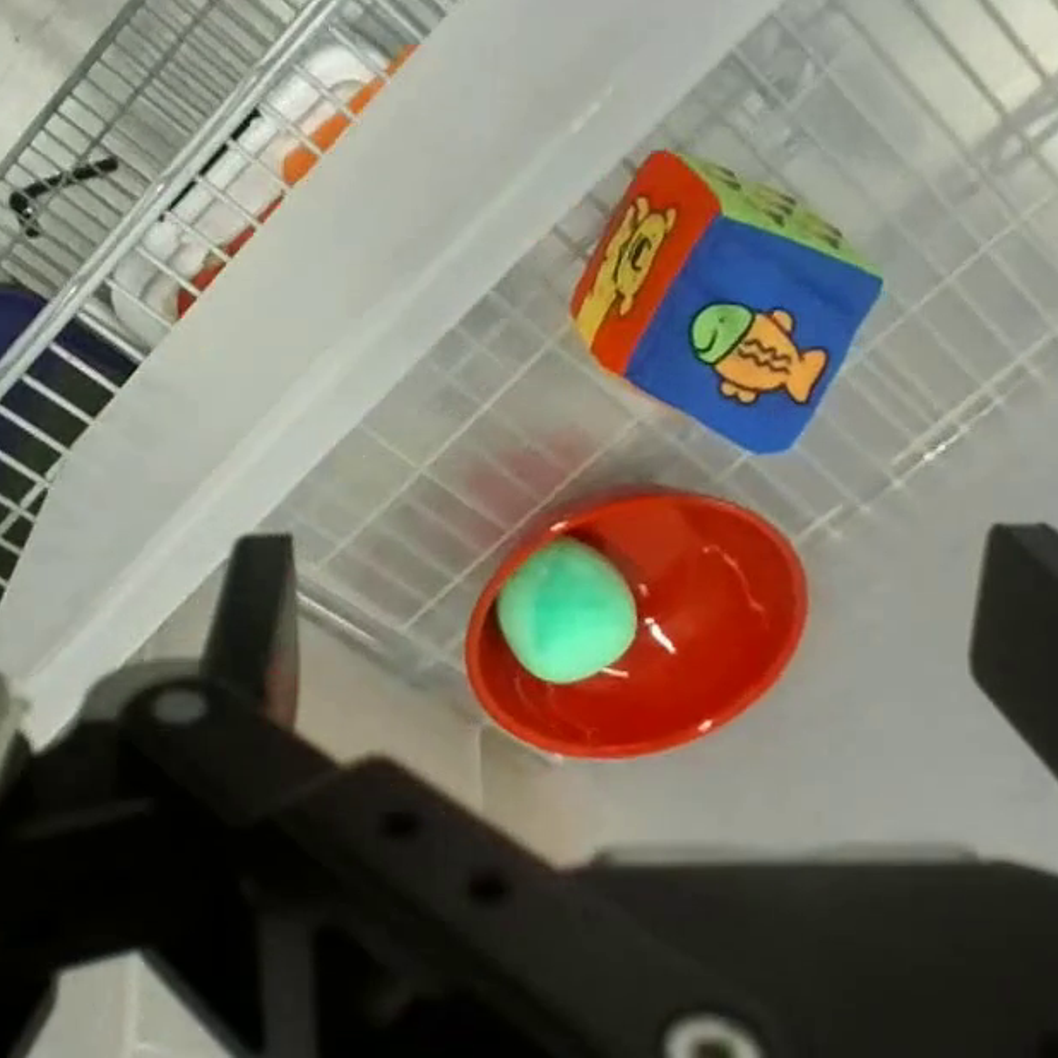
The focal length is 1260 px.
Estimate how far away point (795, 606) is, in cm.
61.4
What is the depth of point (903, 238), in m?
0.549
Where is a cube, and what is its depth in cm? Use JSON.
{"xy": [748, 315], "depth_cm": 46.4}
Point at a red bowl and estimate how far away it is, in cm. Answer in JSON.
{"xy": [718, 615], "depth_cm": 63.9}
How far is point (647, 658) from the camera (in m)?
0.653
